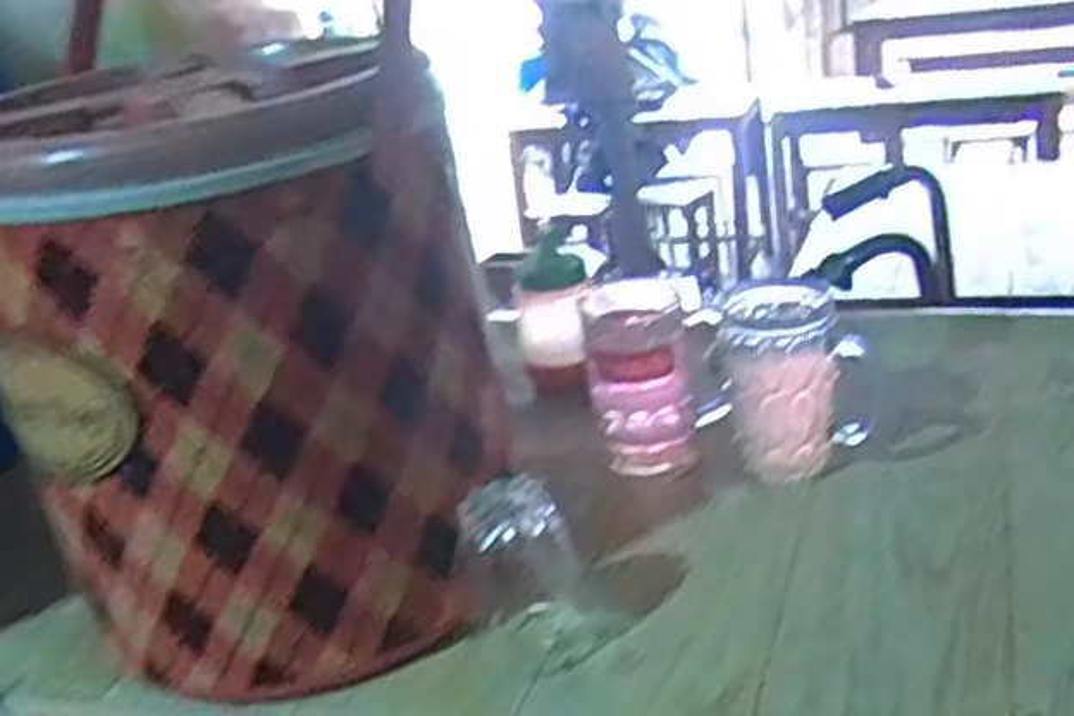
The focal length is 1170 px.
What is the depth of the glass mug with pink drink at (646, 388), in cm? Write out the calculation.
Edges: (632, 277), (652, 476)
True size ≈ 13.9 cm
Size in pixels = √((652 − 632)² + (476 − 277)²) = 200 px
Depth = focal length × true size ÷ size in pixels = 1170 × 13.9 ÷ 200 = 81.3 cm
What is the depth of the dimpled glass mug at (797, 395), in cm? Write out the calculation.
Edges: (787, 279), (787, 483)
True size ≈ 14.0 cm
Size in pixels = 483 − 279 = 204 px
Depth = focal length × true size ÷ size in pixels = 1170 × 14.0 ÷ 204 = 80.3 cm
